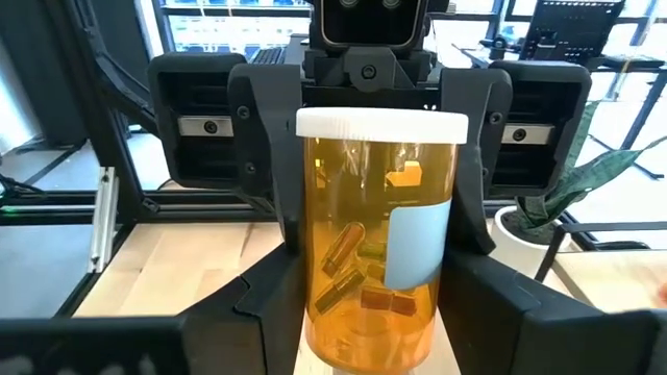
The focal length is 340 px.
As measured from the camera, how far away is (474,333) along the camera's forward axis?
75 millimetres

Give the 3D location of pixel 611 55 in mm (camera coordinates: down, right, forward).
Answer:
(-816, 1678, 2065)

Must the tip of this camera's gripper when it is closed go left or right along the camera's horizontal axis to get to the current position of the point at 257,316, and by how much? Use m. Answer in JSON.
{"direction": "left", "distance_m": 0.025}

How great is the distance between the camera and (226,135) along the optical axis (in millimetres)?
168

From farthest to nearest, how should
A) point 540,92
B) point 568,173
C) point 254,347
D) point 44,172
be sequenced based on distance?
1. point 44,172
2. point 568,173
3. point 540,92
4. point 254,347

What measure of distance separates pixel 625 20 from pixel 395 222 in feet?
13.911

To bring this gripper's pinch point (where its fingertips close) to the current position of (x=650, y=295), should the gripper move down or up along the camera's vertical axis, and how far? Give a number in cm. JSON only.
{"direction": "down", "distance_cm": 7.0}

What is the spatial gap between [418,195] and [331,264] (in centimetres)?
2.8

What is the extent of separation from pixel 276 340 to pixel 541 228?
0.469 m

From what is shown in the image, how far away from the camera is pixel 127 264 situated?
481 millimetres

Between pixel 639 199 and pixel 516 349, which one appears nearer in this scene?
pixel 516 349

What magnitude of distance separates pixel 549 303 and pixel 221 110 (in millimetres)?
150

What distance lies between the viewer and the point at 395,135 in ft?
0.257

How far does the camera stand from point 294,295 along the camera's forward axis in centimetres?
8.2

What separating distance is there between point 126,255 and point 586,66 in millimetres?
2474

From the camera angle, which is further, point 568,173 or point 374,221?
point 568,173

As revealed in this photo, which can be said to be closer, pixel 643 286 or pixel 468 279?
pixel 468 279

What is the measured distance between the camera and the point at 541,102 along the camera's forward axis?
0.498 feet

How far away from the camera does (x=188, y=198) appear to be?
0.594 meters

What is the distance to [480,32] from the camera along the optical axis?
3.235m

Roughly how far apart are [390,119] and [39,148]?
10.468 feet

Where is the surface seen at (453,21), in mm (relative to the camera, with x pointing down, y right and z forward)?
(-1569, 1076, 3162)

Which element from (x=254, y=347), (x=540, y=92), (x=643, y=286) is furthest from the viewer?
(x=643, y=286)

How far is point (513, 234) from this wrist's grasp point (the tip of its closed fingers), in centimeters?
41.3

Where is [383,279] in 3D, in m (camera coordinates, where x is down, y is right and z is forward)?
(0.023, 0.011, 0.085)

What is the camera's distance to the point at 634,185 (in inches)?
89.54

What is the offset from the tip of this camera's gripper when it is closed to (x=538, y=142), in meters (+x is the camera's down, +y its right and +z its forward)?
(-0.038, 0.075, 0.036)
